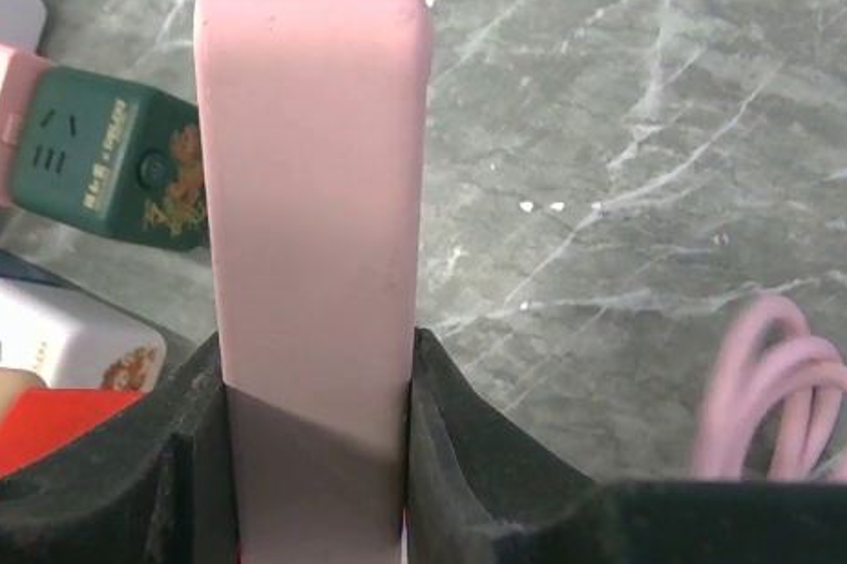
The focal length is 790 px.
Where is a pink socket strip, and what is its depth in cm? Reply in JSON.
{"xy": [309, 137], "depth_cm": 9.5}
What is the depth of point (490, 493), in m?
0.073
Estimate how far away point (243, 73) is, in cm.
9.1
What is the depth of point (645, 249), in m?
0.269
